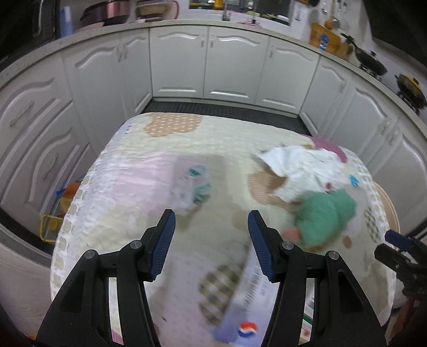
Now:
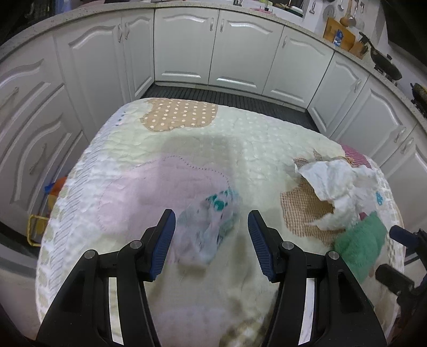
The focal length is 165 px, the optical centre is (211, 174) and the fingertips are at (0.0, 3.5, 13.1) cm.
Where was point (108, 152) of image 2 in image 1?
[120, 152]
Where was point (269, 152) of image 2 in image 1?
[240, 147]
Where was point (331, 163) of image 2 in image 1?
[287, 148]
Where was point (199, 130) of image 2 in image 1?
[187, 134]
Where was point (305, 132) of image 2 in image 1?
[276, 130]
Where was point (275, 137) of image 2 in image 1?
[246, 135]
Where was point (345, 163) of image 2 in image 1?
[299, 147]
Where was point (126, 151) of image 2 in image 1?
[133, 151]
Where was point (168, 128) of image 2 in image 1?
[164, 134]
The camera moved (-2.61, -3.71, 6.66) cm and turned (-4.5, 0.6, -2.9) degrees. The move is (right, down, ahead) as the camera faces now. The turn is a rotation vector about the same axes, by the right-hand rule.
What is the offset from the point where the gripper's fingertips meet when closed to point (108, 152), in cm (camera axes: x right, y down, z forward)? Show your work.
Match in image 1: (120, 152)
Lens distortion: too large to triangulate
Depth by eye: about 17.1 cm
Right of the camera: about -12.5 cm
Down from the camera: about -2.7 cm
Offset = (right, down, depth) - fingertips = (-12.5, -2.7, 17.1) - (0.0, 3.5, 13.1) = (-12.5, -6.2, 4.0) cm
Between the fingers? no
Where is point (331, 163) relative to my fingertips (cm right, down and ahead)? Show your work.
Match in image 1: (287, 148)
Lens distortion: too large to triangulate
Depth by eye: about 14.7 cm
Right of the camera: about 13.3 cm
Down from the camera: about -1.3 cm
Offset = (right, down, depth) - fingertips = (13.3, -1.3, 14.7) - (0.0, 3.5, 13.1) = (13.3, -4.8, 1.6) cm
Between the fingers? no
